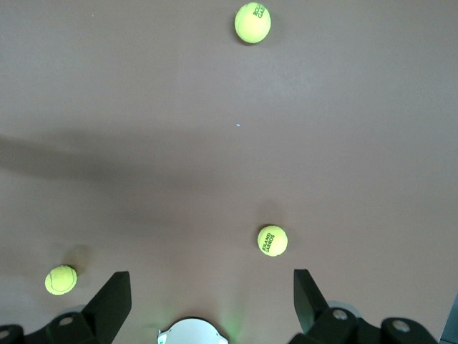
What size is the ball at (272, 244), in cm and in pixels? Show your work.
True span ≈ 6.7 cm
Edges: (272, 226), (272, 256)
Apparent span = 256 − 226 = 30 px
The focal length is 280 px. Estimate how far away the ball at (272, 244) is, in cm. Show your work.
Depth = focal length × true span ÷ apparent span = 280 × 6.7 ÷ 30 = 62.5 cm
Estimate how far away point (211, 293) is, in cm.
71.9
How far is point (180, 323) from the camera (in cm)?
72.0
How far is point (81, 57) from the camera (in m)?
0.568
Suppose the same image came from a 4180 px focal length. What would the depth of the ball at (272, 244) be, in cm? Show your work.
Depth = focal length × true span ÷ apparent span = 4180 × 6.7 ÷ 30 = 933.5 cm
